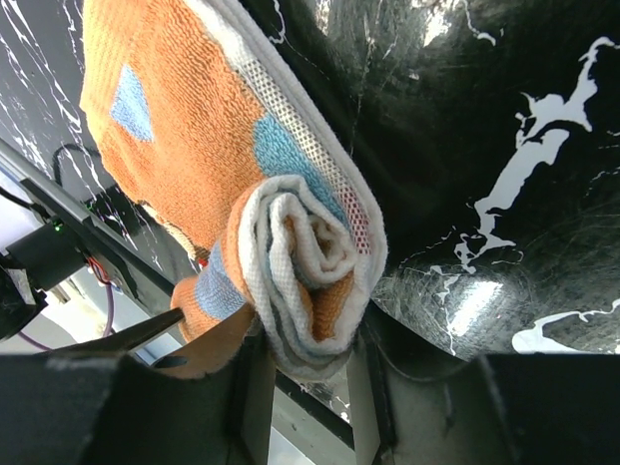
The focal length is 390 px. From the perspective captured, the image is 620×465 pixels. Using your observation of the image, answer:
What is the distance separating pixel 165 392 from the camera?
4.3cm

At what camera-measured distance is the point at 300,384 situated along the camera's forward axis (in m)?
0.28

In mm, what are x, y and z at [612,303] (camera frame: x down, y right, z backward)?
(17, 72, -91)

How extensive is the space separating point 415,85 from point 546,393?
0.250ft

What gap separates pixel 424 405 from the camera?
4.8cm

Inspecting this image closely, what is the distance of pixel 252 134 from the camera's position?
0.11m

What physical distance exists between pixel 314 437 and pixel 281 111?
0.31m

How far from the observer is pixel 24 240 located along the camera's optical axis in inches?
16.26

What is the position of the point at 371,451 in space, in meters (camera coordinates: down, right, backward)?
(0.042, 0.012, -0.074)

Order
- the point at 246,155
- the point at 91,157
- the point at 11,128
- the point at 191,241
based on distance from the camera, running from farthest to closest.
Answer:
the point at 11,128
the point at 91,157
the point at 191,241
the point at 246,155

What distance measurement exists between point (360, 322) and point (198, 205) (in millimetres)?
87

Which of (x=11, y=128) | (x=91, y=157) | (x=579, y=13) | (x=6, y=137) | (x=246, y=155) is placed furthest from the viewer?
(x=6, y=137)

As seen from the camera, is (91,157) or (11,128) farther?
(11,128)

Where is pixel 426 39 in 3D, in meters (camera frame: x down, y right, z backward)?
(-0.041, 0.025, -0.083)

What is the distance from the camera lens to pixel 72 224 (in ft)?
1.39

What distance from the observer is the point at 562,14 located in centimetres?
6.6

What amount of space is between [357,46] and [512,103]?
0.04 meters

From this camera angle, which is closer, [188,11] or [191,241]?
[188,11]

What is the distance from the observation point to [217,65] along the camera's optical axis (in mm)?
108

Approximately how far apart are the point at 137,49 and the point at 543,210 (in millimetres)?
125

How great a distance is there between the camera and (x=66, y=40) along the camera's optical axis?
0.19m

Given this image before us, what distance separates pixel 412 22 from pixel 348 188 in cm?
4.2
